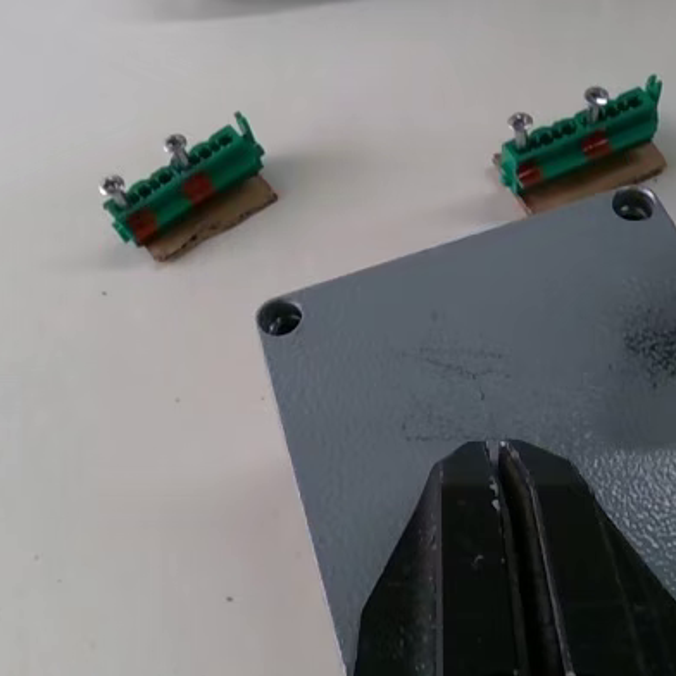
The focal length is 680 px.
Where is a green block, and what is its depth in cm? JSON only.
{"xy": [554, 150], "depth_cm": 18.7}
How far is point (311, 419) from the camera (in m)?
0.112
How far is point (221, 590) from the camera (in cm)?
15.7
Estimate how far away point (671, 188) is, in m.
0.196
